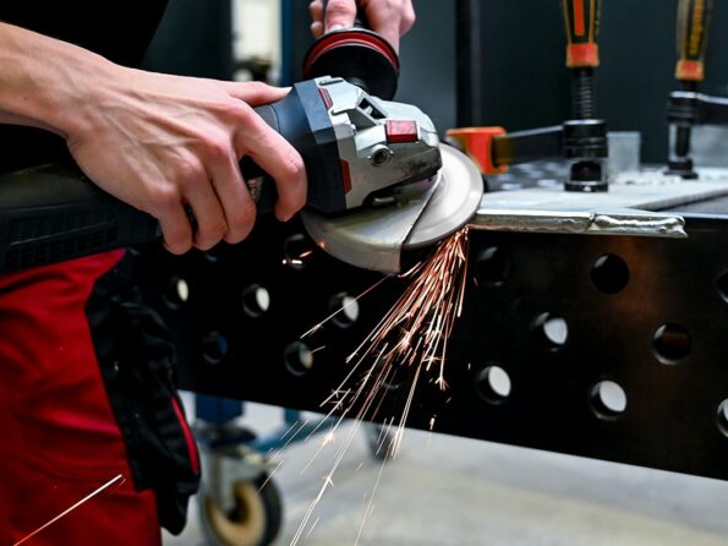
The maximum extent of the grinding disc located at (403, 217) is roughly 4.5 inches.
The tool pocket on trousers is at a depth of 37.9 inches.
